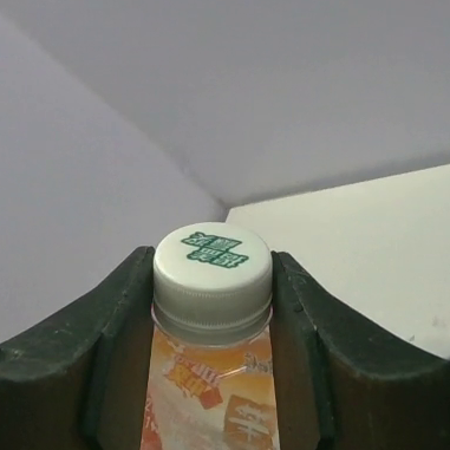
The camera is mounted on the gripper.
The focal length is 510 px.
I'm wondering whether the white cap is less wide than 1 cm.
no
